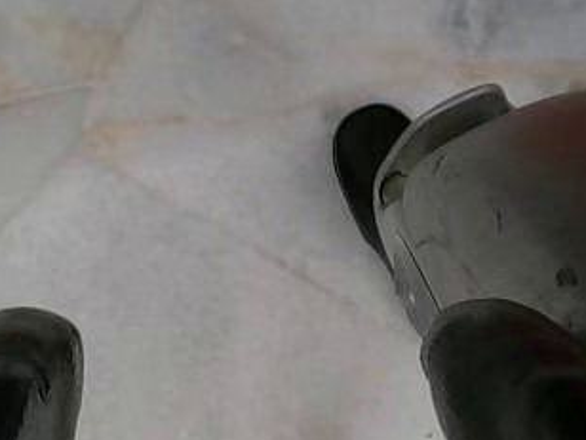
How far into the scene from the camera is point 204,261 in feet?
2.027

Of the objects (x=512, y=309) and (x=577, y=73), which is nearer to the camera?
(x=512, y=309)

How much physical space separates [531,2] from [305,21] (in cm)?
16.6

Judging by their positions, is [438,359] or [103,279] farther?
[103,279]

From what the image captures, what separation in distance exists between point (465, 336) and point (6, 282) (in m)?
0.586

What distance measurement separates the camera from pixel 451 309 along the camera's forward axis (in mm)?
103

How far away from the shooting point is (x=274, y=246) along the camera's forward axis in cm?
61.6

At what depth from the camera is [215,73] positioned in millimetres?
608

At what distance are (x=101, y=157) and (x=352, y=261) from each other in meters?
0.214

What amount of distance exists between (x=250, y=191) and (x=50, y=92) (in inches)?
6.93

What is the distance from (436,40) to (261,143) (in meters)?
0.150

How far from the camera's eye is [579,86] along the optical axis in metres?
0.615

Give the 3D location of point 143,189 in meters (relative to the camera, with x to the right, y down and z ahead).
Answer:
(-0.118, -0.023, 0.615)

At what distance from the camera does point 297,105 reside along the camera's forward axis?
610 millimetres

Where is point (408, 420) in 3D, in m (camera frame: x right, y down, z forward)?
(0.092, 0.160, 0.619)

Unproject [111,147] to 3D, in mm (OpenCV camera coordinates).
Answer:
(-143, -56, 612)

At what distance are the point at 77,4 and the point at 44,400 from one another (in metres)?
0.576

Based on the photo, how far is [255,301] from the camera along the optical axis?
24.36 inches

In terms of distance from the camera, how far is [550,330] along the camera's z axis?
91 millimetres

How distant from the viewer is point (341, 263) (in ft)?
2.019

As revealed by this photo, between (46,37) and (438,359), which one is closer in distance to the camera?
(438,359)
